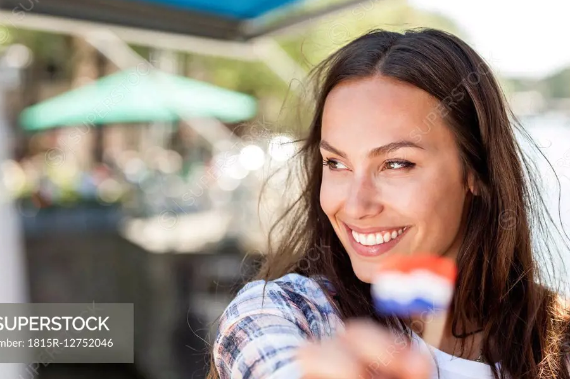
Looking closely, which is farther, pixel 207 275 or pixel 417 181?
pixel 207 275

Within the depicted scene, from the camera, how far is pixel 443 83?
4.41 feet

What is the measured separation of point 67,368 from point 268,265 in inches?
124

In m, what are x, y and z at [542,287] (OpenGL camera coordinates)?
(0.66, -0.25, -1.55)

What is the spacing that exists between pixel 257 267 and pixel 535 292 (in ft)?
3.38

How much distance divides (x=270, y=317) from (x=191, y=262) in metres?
3.07

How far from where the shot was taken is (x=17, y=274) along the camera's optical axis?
3140 mm

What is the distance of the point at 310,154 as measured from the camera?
1.66 meters

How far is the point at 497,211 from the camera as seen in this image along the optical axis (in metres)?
1.49

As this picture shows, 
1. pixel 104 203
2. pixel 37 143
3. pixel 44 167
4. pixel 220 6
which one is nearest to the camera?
pixel 220 6

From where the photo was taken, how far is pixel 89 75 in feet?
58.7

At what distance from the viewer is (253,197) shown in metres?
5.22

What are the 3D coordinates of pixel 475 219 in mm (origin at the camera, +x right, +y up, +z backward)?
(477, -76, -1508)

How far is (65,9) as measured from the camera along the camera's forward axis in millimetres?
2617

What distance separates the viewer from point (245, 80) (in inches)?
620

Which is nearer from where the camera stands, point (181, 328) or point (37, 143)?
point (181, 328)

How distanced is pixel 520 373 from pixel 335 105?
734 millimetres

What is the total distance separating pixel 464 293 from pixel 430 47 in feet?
2.00

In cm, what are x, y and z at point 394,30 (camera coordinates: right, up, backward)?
(34, 49, -184)

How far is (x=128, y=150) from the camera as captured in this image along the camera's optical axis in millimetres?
18367

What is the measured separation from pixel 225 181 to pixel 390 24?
17.2 feet

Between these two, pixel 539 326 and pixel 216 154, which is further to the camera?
pixel 216 154

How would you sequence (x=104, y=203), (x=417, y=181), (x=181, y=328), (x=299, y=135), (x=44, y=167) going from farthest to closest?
(x=44, y=167) → (x=104, y=203) → (x=181, y=328) → (x=299, y=135) → (x=417, y=181)
